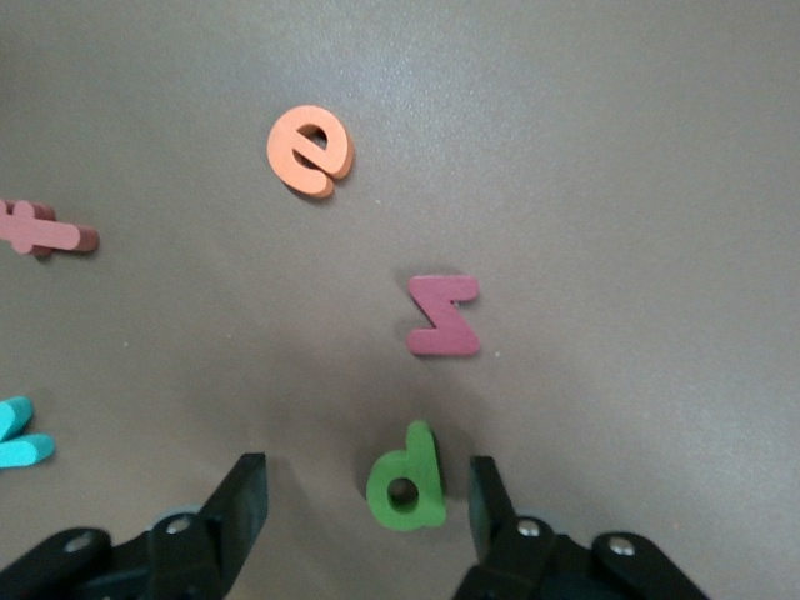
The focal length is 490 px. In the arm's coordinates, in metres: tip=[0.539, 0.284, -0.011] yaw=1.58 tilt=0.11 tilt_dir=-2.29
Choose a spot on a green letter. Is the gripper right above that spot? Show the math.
Green letter: at (405, 480)
Where the gripper would land: (371, 478)
Offset right in the image ≈ 0.012 m
Offset up in the image ≈ 0.001 m
Image right, in the arm's axes = (cos(yaw), sin(yaw)) = (cos(1.58), sin(1.58)) = (-0.009, 1.000)
Image up, in the arm's axes = (-sin(yaw), cos(yaw)) = (-1.000, -0.009)
Move = offset right × image right + offset up × image up = 0.012 × (-0.009, 1.000) + 0.001 × (-1.000, -0.009) = (-0.001, 0.012) m
Target = tip + move = (0.539, 0.284) + (-0.001, 0.012) = (0.538, 0.296) m
Length of the move = √((-0.001)² + 0.012²) = 0.012 m
Lined up (within 0.02 m)? 0.012 < 0.02, so yes
